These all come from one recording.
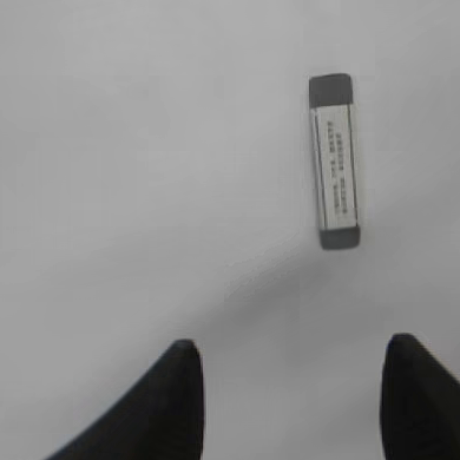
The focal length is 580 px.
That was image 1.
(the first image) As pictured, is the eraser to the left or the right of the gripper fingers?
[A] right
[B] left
A
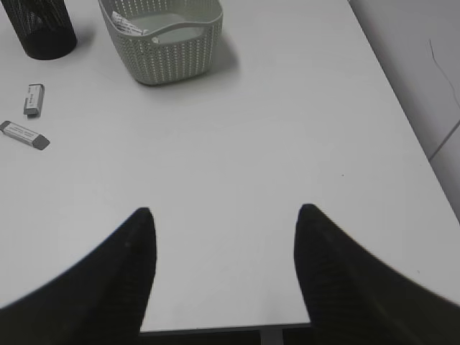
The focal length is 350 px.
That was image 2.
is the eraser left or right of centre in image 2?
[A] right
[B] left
B
